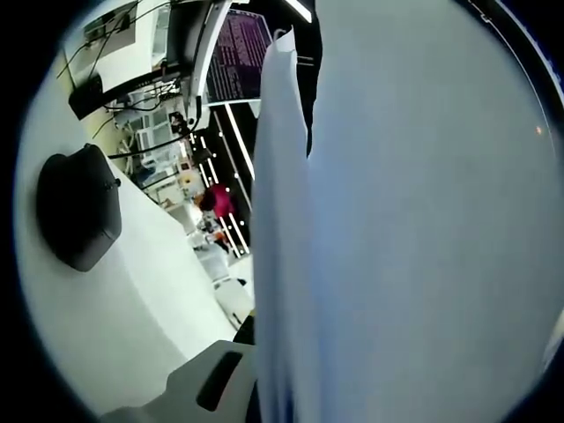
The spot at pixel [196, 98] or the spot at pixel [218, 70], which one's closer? the spot at pixel [196, 98]
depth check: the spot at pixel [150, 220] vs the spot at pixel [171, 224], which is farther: the spot at pixel [171, 224]
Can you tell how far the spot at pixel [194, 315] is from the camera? approximately 23.5 cm
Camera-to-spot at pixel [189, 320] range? approximately 19.5 cm
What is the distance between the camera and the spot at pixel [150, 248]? approximately 19.0 cm
